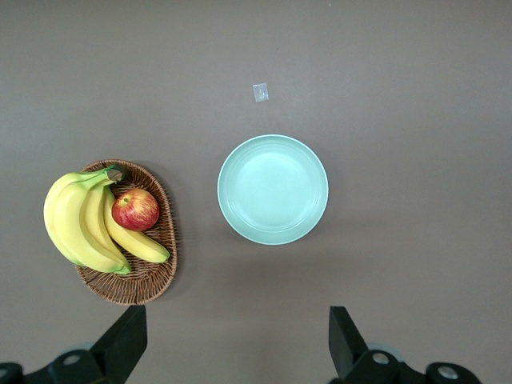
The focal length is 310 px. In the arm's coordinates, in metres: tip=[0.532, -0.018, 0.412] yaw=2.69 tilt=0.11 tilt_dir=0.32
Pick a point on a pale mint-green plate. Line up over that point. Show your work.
Pale mint-green plate: pixel (273, 187)
Spot straight below the gripper: (270, 192)
Gap right in the image ≈ 0.005 m
Gap up in the image ≈ 0.009 m
Image right, in the arm's axes = (cos(yaw), sin(yaw)) = (cos(2.69), sin(2.69)) = (-0.900, 0.436)
Image up, in the arm's axes = (-sin(yaw), cos(yaw)) = (-0.436, -0.900)
Move = gap right · image right + gap up · image up = 0.005 · (-0.900, 0.436) + 0.009 · (-0.436, -0.900) = (-0.008, -0.006) m
Target = tip + move = (0.532, -0.018) + (-0.008, -0.006) = (0.524, -0.024) m
Distance to move = √((-0.008)² + (-0.006)²) = 0.010 m
Lined up before the move (within 0.02 m)? 0.010 < 0.02, so yes
